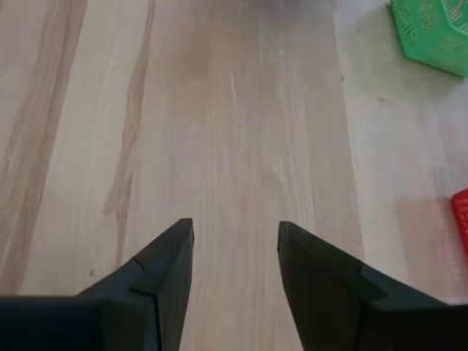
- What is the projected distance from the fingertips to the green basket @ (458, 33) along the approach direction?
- about 25.5 centimeters
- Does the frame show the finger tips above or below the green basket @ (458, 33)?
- below
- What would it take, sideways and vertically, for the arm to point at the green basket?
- right: 24.4 centimeters, then up: 8.0 centimeters
